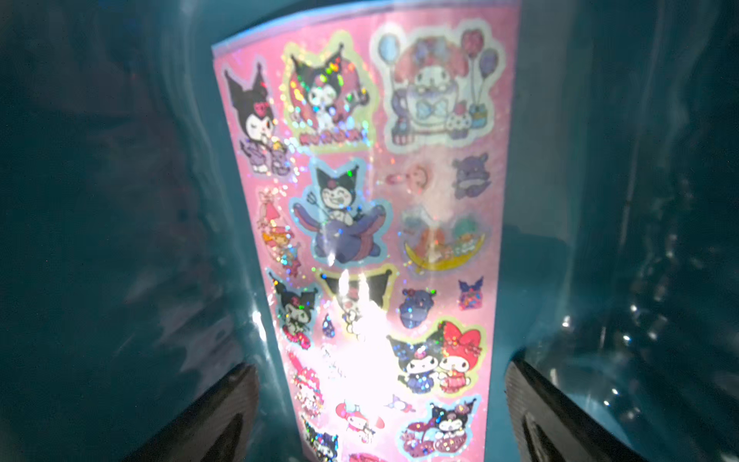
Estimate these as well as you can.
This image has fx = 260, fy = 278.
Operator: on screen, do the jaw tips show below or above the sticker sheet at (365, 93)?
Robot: below
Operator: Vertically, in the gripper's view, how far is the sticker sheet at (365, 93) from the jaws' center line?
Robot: up: 0.087 m
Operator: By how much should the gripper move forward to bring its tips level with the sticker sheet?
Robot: roughly 0.010 m
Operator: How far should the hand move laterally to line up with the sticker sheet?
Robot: left: 0.003 m
